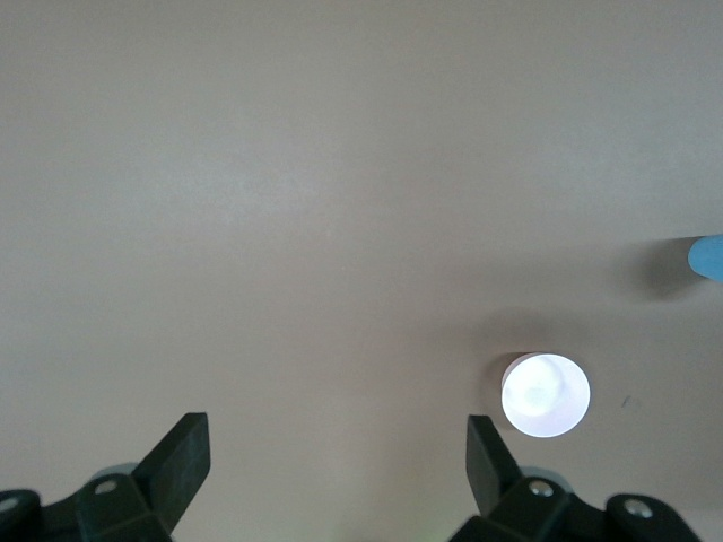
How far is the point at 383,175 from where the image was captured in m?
0.604

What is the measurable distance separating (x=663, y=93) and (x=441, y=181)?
1.030 ft

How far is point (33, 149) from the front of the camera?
0.616 m

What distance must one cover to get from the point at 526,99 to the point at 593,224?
0.193 metres

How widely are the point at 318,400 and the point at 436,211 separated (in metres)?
0.324

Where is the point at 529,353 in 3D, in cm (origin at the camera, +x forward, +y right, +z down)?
(62.5, 23.5, 11.2)

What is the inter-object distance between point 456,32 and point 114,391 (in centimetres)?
71.2

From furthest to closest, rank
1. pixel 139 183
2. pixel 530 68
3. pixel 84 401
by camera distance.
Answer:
pixel 84 401 → pixel 139 183 → pixel 530 68

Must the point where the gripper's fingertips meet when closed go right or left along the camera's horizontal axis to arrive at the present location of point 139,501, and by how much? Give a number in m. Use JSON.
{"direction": "left", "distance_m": 0.045}

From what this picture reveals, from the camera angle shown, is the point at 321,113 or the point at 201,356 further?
the point at 201,356

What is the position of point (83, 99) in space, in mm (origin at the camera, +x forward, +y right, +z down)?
(605, -393, -246)

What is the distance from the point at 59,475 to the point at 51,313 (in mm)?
260

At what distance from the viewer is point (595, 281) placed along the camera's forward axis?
24.07 inches

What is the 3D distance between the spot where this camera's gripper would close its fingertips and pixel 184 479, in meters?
0.055

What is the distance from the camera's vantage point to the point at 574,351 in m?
0.625

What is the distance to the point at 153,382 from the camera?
654 millimetres

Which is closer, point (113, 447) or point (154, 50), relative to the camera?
point (154, 50)

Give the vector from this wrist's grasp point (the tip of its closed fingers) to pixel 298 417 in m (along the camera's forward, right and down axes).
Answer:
(0.488, -0.088, 0.149)

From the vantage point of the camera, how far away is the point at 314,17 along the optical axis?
58.1 centimetres

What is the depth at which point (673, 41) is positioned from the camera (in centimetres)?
56.7

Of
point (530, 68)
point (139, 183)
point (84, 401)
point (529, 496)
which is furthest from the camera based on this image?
point (84, 401)

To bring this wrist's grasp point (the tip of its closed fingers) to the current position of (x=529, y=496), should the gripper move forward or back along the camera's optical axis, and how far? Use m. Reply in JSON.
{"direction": "back", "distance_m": 0.062}

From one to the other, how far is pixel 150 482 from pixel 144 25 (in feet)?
2.181

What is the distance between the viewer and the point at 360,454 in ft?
2.152

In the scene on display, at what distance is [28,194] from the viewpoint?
24.61 inches

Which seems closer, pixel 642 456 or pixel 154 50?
pixel 154 50

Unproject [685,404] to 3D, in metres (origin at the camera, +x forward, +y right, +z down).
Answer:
(0.628, 0.464, 0.187)
